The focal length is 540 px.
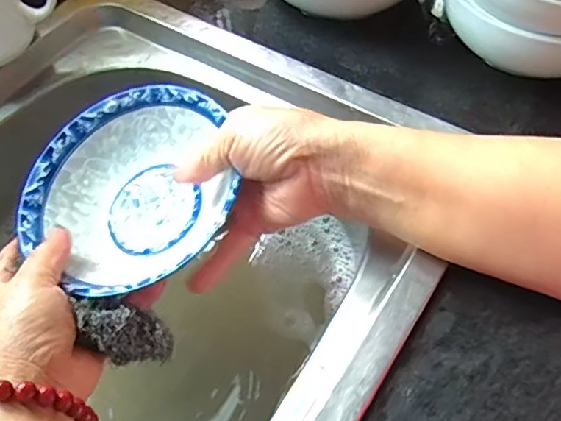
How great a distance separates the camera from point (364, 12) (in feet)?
1.311

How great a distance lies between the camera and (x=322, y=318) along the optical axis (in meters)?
0.387

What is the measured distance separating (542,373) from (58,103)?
43.5 cm

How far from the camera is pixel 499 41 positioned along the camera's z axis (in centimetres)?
33.1

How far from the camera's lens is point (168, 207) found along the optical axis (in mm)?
367

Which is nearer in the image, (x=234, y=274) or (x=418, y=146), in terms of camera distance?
(x=418, y=146)

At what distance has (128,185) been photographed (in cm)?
38.3

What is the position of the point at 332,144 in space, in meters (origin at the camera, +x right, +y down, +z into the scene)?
(0.028, -0.035, 0.290)

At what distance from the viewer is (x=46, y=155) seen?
37.1 centimetres

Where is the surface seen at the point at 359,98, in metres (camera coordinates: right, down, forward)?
(0.054, -0.077, 0.369)

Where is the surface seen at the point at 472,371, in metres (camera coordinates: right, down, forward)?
(0.096, 0.081, 0.271)

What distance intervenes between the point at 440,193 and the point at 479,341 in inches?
3.13

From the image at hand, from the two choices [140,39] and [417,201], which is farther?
[140,39]

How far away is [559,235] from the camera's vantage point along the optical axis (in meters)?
0.259

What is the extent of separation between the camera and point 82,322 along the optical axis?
293mm

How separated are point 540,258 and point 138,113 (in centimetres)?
27.0

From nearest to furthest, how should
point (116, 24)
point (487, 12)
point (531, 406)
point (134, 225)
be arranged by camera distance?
point (531, 406)
point (487, 12)
point (134, 225)
point (116, 24)

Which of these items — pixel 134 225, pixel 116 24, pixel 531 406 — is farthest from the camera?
pixel 116 24

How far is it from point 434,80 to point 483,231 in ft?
0.501

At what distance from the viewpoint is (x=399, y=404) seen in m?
0.264

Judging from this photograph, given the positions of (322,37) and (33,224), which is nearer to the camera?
(33,224)

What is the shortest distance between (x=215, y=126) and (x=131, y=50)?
0.145 metres

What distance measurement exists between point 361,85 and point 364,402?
0.216m
